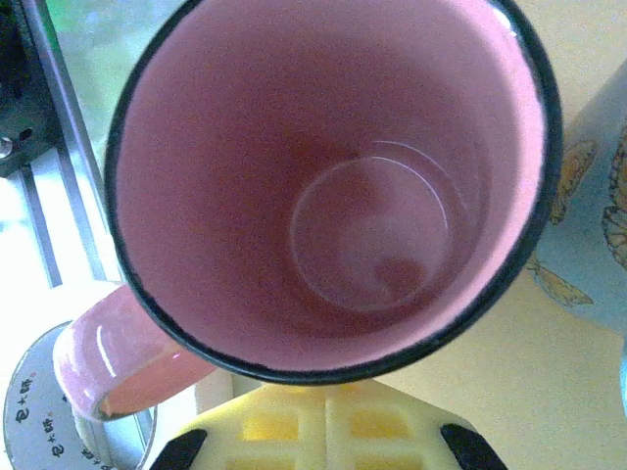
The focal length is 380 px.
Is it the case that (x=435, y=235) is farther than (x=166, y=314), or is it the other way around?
(x=435, y=235)

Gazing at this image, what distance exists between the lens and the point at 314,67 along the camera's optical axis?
99mm

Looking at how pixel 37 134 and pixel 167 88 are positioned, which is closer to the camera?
pixel 167 88

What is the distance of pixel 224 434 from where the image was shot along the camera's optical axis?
0.204 ft

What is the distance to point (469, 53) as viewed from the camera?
73 millimetres

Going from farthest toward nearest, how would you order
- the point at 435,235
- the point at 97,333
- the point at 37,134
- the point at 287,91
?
the point at 37,134
the point at 435,235
the point at 287,91
the point at 97,333

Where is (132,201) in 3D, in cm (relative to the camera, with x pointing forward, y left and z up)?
(8.0, 3.9, 0.7)

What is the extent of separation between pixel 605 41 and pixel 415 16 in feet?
0.49

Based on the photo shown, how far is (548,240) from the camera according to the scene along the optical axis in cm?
12.5

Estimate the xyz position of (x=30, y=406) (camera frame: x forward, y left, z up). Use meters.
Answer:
(0.186, 0.141, -0.084)

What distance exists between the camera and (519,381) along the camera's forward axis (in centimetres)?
15.6

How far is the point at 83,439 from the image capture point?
0.20 meters

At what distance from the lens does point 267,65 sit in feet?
0.31

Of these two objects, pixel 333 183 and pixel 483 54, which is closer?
pixel 483 54

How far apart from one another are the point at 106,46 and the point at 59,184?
0.310ft

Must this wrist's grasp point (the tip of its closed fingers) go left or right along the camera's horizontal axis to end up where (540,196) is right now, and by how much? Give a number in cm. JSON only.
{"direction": "right", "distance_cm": 3.0}

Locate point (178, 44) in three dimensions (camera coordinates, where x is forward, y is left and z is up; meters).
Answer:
(0.080, 0.029, 0.041)

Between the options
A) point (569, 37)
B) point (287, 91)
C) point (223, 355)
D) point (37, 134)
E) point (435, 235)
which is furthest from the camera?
point (37, 134)

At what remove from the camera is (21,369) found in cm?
18.3

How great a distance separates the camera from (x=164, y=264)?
3.20 inches

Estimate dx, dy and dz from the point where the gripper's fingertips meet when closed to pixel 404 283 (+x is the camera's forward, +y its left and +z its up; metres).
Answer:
(0.055, -0.032, 0.018)

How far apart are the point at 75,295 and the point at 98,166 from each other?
0.09m

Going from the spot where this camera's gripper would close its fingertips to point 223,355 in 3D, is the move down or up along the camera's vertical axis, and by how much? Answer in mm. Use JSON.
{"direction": "up", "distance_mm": 17}

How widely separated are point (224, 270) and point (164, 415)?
0.306 ft

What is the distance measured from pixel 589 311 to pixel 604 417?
0.05 metres

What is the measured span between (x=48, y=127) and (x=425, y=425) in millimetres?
279

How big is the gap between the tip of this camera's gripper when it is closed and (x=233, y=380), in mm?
111
